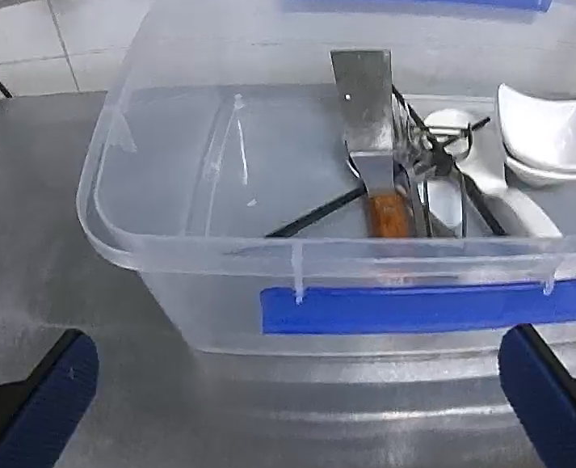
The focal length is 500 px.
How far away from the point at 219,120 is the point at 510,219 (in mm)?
273

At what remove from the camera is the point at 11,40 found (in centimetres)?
45.0

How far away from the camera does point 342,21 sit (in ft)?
1.406

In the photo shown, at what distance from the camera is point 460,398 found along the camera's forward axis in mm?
288

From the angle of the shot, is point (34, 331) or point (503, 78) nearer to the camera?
point (34, 331)

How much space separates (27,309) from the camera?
329 millimetres

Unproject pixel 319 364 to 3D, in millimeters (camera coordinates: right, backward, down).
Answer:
(20, -308, 83)

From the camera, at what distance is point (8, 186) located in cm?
39.9

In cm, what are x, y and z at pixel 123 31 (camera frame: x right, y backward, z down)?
(-16.6, -44.7, -19.9)

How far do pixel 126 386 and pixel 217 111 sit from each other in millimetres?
271

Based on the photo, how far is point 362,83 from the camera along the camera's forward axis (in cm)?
42.0

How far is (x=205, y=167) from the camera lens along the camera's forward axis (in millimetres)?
419

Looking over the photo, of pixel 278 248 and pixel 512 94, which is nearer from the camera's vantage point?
pixel 278 248

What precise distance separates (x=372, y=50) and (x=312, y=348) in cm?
26.7

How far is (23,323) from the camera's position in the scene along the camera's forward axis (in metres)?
0.323

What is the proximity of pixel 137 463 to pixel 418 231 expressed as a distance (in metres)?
0.254

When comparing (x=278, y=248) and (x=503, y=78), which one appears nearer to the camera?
(x=278, y=248)

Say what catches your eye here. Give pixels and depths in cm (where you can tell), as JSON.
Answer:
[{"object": "cleaver", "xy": [367, 105], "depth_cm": 41.9}, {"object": "clear plastic bin", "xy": [170, 242]}]
